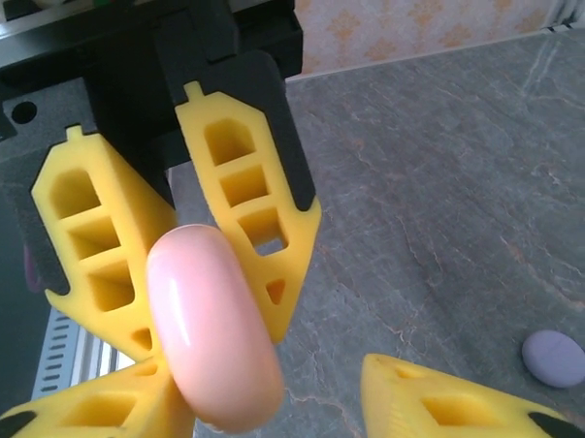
In the photo, the lilac puck is found to the right of the gripper.
Aligning the claw with the pale pink earbud near (219,351) in the gripper's own frame takes 12 mm to the left and 19 mm up.
Along the tool axis, the lilac puck sits beyond the tool tip by 181 mm.
